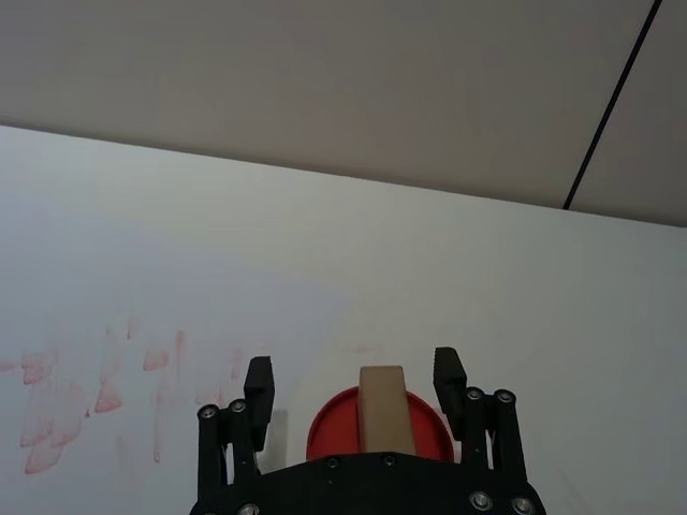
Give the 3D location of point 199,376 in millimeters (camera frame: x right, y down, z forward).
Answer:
(-74, 62, 219)

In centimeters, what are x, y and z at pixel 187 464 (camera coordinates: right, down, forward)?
(-6.7, 9.0, 18.4)

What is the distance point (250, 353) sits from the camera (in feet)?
0.763

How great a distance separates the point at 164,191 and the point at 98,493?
0.246 meters

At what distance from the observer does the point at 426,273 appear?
0.966ft

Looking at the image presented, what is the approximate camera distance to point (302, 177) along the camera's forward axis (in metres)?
0.381

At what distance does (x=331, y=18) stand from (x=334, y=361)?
0.815 feet

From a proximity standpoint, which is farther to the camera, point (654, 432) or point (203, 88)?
point (203, 88)

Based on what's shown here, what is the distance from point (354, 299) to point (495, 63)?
20.1 cm

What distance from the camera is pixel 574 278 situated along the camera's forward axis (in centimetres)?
29.8

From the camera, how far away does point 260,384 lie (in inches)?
6.24

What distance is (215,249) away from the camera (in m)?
0.303

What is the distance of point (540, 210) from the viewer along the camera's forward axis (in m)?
0.356

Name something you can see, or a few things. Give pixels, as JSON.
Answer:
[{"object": "stamp", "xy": [385, 410]}]

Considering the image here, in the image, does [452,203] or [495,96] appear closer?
[495,96]

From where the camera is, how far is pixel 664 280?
0.301m

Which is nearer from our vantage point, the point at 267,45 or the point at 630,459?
the point at 630,459

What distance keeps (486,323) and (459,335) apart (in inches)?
0.87
